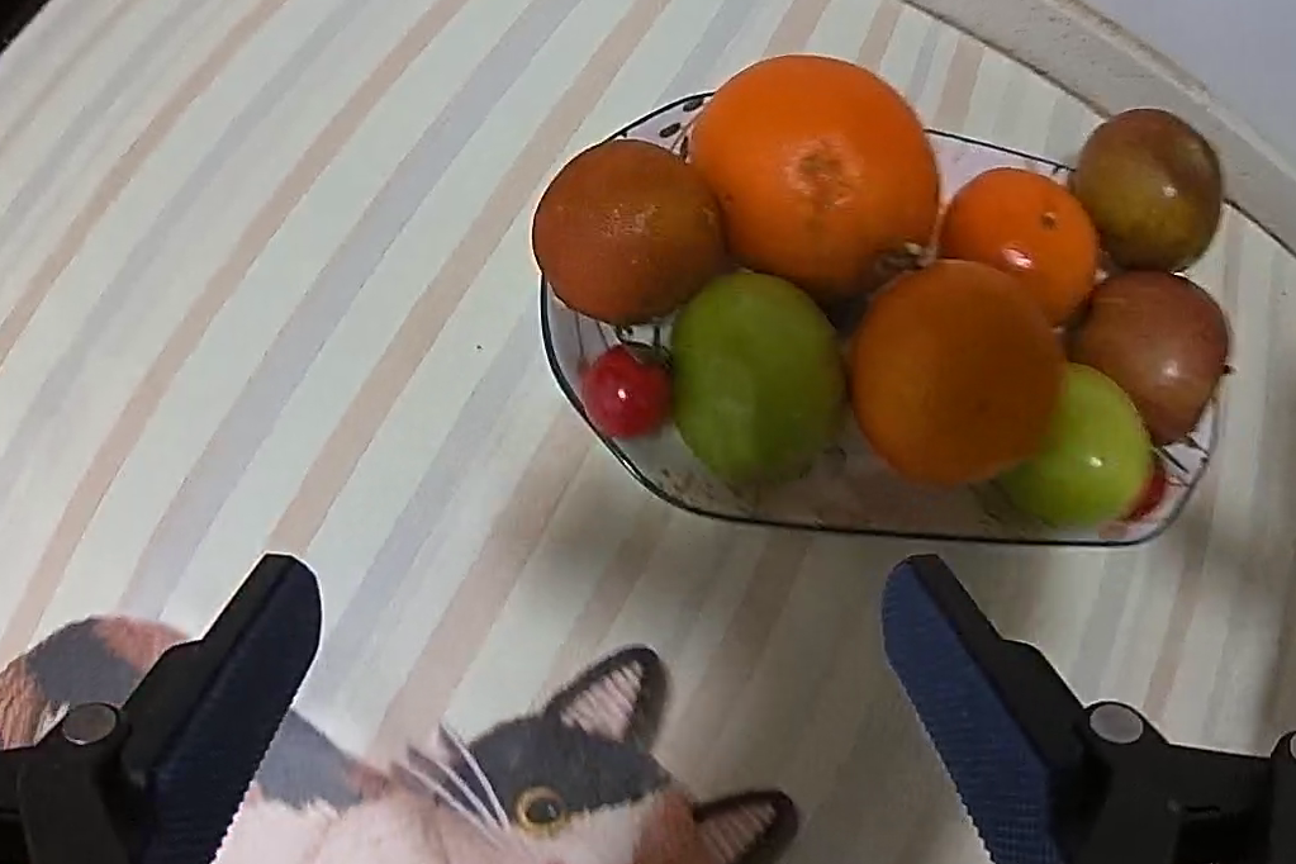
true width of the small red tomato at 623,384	2.4 centimetres
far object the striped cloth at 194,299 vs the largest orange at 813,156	the striped cloth
